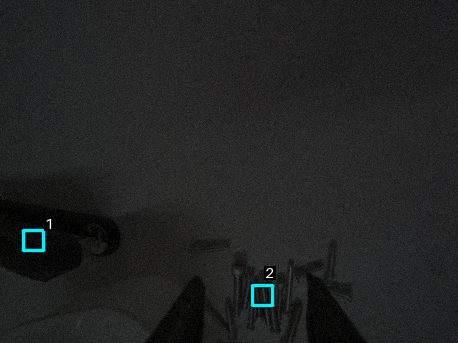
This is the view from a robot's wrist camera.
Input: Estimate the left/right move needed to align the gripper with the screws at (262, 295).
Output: Right: 11 mm
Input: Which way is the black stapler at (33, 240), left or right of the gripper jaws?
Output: Left
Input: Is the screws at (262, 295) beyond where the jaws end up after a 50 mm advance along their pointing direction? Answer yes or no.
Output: Yes
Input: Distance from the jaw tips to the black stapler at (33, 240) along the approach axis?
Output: 70 mm
